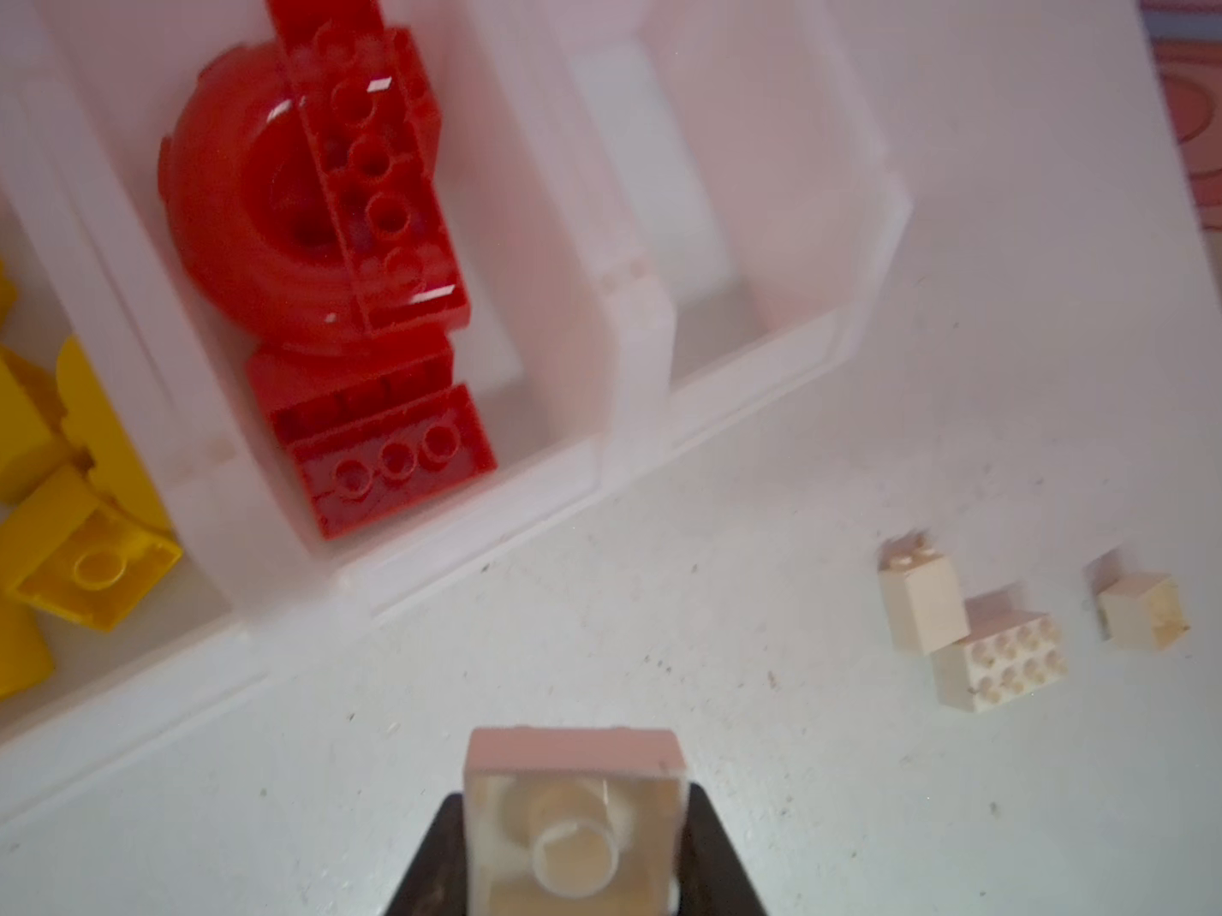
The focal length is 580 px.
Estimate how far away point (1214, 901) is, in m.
0.345
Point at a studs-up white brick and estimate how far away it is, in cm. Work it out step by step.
Position in the image: (1002, 661)
Endpoints: (937, 684), (1060, 636)
Apparent size = √((1060 − 937)² + (684 − 636)²) = 132 px
Actual size ≈ 6.7 cm
Depth = focal length × actual size ÷ apparent size = 580 × 6.7 ÷ 132 = 29.4 cm
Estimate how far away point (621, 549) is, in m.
0.249
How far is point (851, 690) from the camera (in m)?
0.279
